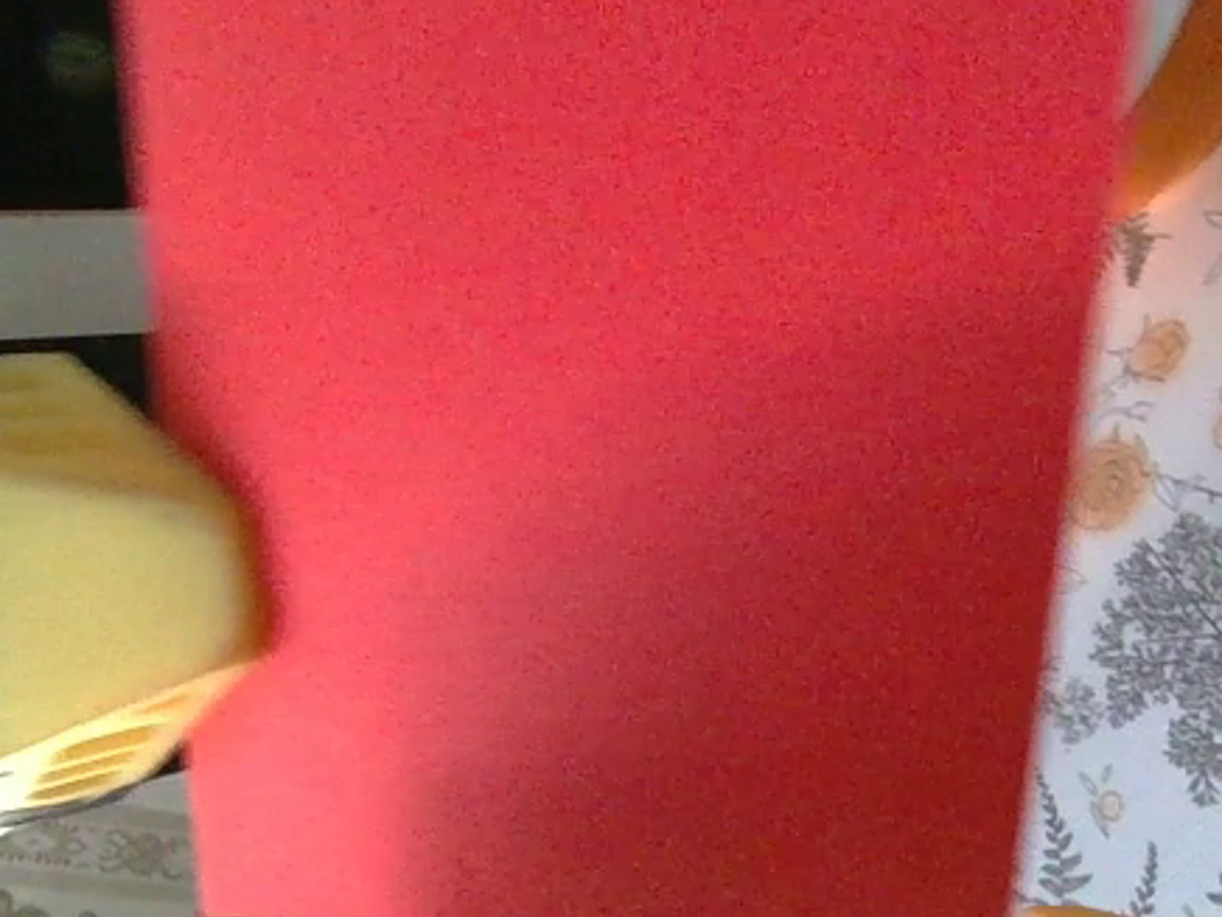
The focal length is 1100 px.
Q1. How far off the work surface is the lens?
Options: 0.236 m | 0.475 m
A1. 0.236 m

